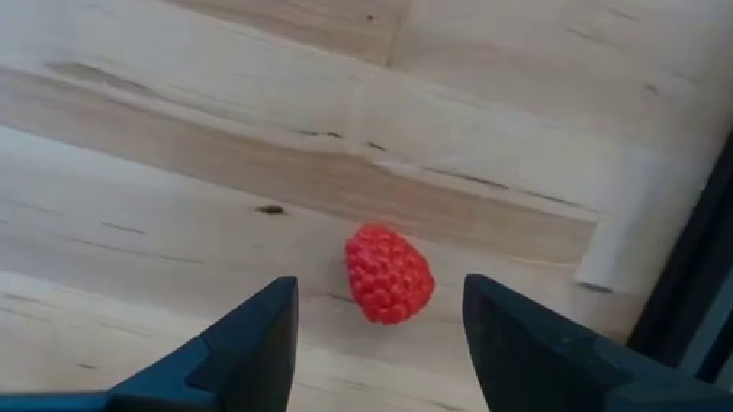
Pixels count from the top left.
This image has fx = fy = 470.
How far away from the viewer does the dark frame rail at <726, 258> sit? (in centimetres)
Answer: The dark frame rail at <726, 258> sits about 14.2 centimeters away.
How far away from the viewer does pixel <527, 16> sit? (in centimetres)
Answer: Pixel <527, 16> sits about 13.0 centimeters away.
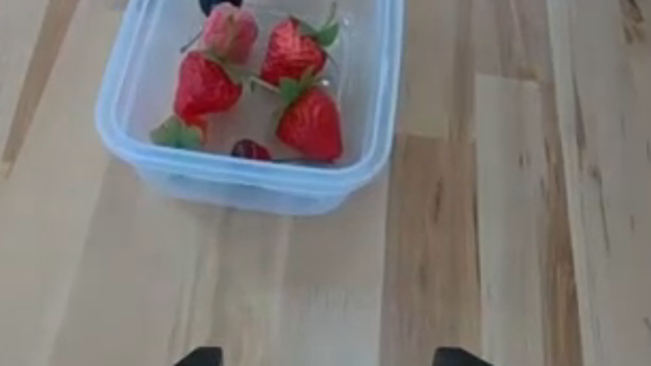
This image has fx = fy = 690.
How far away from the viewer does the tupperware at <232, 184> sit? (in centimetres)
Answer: The tupperware at <232, 184> sits about 30.5 centimeters away.
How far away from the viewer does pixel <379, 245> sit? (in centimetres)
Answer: Pixel <379, 245> sits about 31.2 centimeters away.
